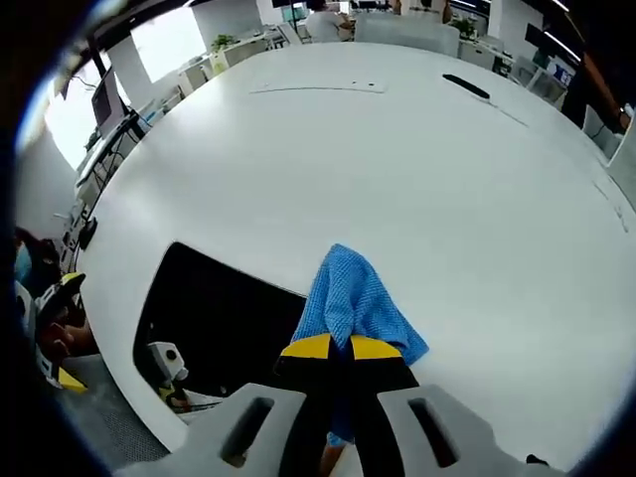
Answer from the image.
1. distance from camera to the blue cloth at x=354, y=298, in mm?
113mm
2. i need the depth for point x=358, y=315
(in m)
0.108m
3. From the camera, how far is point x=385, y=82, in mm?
308mm
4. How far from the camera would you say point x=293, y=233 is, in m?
0.173m
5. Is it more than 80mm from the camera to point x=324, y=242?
yes
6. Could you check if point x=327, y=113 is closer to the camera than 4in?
no
